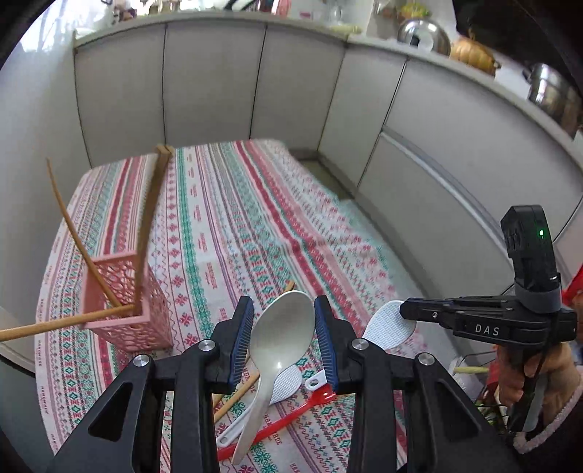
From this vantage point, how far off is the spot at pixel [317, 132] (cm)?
111.8 cm.

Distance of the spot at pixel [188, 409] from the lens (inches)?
1.9 in.

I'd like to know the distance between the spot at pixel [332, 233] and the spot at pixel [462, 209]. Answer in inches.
19.4 in.

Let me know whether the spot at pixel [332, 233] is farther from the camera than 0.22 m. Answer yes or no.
Yes.

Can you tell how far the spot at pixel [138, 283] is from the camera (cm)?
15.4 cm.

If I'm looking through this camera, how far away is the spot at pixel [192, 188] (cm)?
42.6 cm.

